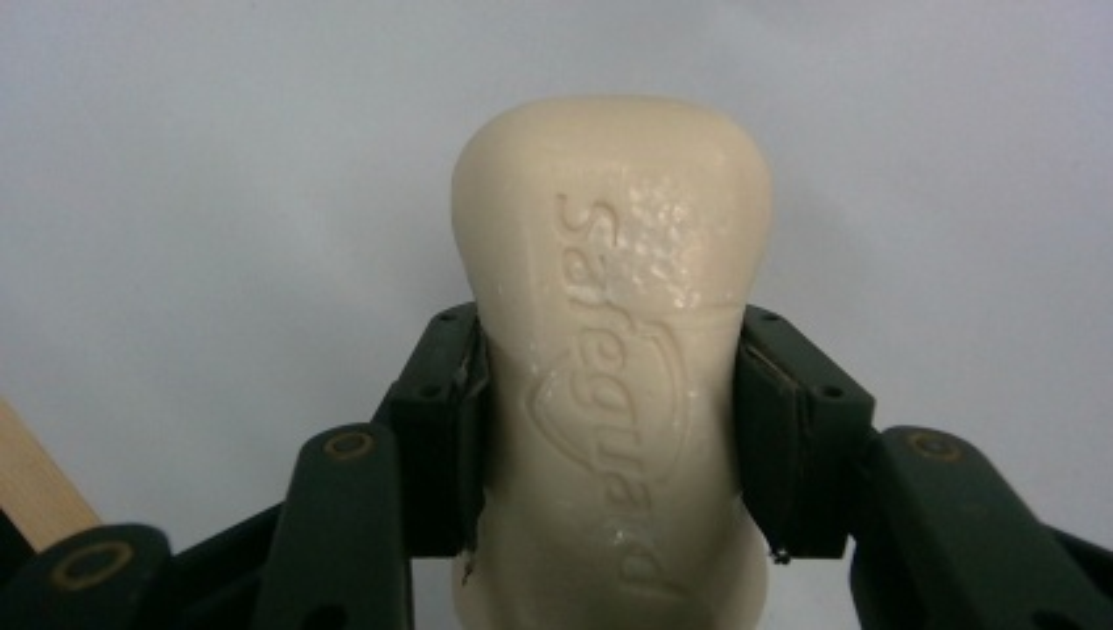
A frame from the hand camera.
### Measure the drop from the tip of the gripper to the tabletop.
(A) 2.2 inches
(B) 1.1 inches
A

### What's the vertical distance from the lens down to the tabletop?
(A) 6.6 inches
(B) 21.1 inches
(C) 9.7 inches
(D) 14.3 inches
A

